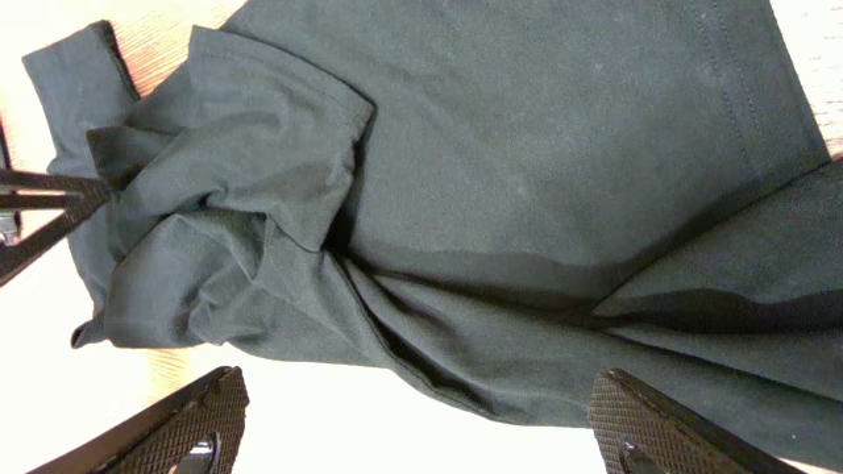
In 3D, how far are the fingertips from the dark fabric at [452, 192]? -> approximately 15 centimetres
